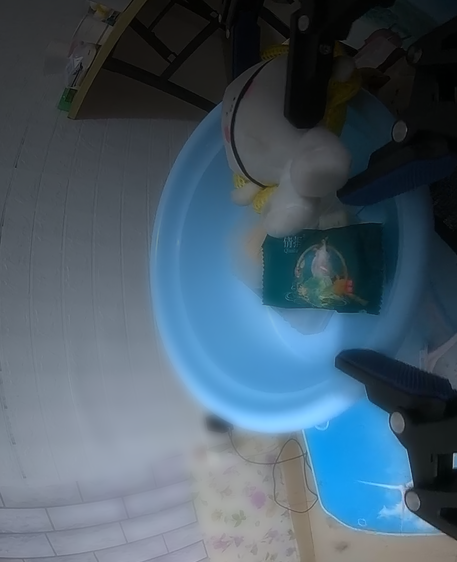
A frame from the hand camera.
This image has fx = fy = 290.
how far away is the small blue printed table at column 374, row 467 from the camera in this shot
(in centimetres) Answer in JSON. {"answer_cm": 18.8}
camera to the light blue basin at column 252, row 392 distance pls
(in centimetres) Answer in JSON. {"answer_cm": 20.1}
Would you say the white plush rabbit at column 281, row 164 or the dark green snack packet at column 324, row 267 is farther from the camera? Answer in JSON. {"answer": "dark green snack packet"}
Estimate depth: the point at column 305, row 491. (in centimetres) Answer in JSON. {"answer_cm": 80.8}
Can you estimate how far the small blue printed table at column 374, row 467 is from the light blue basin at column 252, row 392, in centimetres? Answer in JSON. {"answer_cm": 13.4}
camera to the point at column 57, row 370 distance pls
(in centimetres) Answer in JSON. {"answer_cm": 50.0}
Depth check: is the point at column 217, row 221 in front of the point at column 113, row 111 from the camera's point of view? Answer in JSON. {"answer": true}
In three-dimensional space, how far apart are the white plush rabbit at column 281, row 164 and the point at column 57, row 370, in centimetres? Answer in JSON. {"answer_cm": 58.7}
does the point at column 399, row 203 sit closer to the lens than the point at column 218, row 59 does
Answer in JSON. {"answer": true}
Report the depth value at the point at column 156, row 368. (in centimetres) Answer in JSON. {"answer_cm": 65.3}
